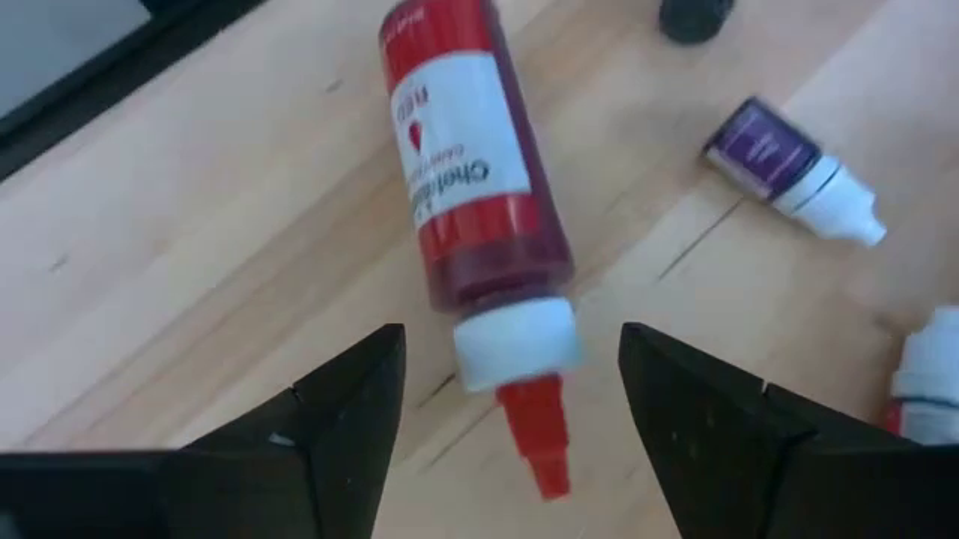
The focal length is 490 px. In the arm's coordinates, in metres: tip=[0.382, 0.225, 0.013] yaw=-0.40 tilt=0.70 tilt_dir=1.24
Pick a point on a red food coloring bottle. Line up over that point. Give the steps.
Red food coloring bottle: pixel (472, 211)
Going straight down, the gripper lands at: (525, 353)
Error right in the image ≈ -0.011 m
Error up in the image ≈ 0.028 m
Image right, in the arm's axes = (cos(yaw), sin(yaw)) = (cos(-0.40), sin(-0.40)) = (0.921, -0.389)
Image up, in the arm's axes = (-sin(yaw), cos(yaw)) = (0.389, 0.921)
Move = error right × image right + error up × image up = -0.011 × (0.921, -0.389) + 0.028 × (0.389, 0.921) = (0.001, 0.030) m
Goal = tip + move = (0.382, 0.225) + (0.001, 0.030) = (0.383, 0.255) m
Length of the move = √(0.001² + 0.030²) = 0.030 m
Already lined up (within 0.02 m)? 0.030 ≥ 0.02, so no
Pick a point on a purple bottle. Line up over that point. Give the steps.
Purple bottle: pixel (787, 156)
Going straight down, the gripper lands at: (525, 353)
Error right in the image ≈ 0.068 m
Error up in the image ≈ 0.049 m
Image right, in the arm's axes = (cos(yaw), sin(yaw)) = (cos(-0.40), sin(-0.40)) = (0.921, -0.389)
Image up, in the arm's axes = (-sin(yaw), cos(yaw)) = (0.389, 0.921)
Move = error right × image right + error up × image up = 0.068 × (0.921, -0.389) + 0.049 × (0.389, 0.921) = (0.082, 0.019) m
Goal = tip + move = (0.382, 0.225) + (0.082, 0.019) = (0.464, 0.244) m
Length of the move = √(0.082² + 0.019²) = 0.084 m
Already lined up (within 0.02 m)? 0.084 ≥ 0.02, so no
